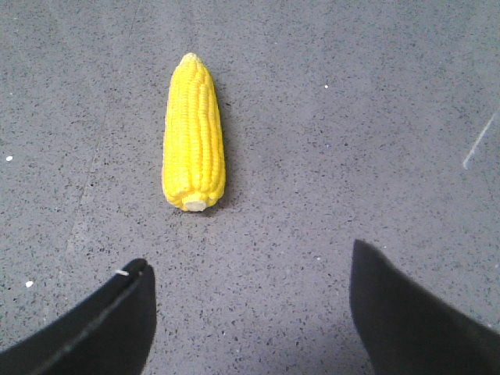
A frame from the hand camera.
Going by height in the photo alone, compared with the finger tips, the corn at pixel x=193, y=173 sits higher.
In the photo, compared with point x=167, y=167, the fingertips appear lower.
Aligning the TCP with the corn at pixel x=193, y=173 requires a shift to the left.
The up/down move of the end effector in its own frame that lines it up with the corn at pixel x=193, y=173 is 1.2 inches down.
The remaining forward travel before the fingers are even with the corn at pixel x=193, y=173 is 7.1 inches.
